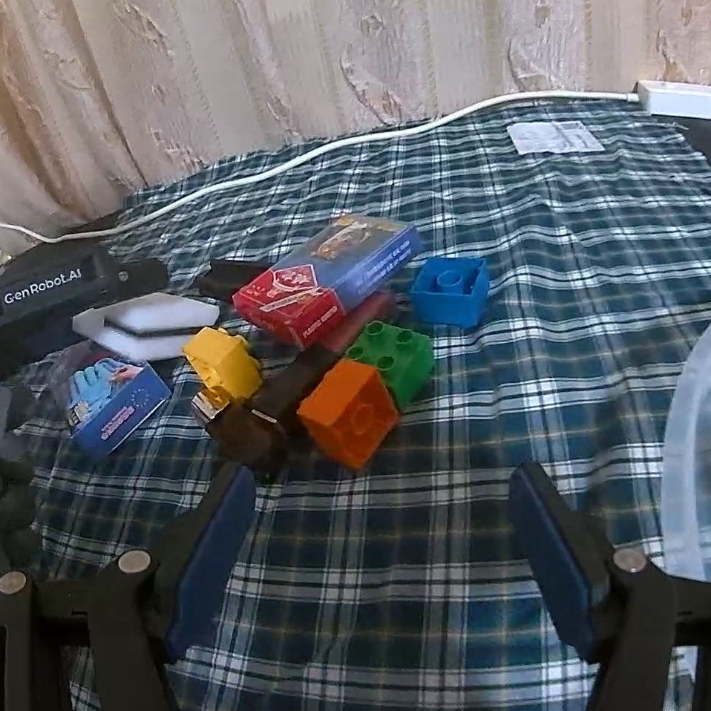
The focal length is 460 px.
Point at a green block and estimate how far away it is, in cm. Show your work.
Pixel: (394, 355)
Opposite edges: (366, 326), (425, 384)
Span in pixels = √((425 - 366)² + (384 - 326)²) = 83 px
Physical span ≈ 3.8 cm
Distance from the camera = focal length · physical span / span in pixels = 460 · 3.8 / 83 = 21.1 cm
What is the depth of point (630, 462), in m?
0.151
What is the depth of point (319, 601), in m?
0.147
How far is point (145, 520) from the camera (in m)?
0.186
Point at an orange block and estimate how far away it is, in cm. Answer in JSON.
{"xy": [349, 413], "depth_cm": 17.1}
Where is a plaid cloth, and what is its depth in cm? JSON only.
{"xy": [576, 259], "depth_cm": 24.1}
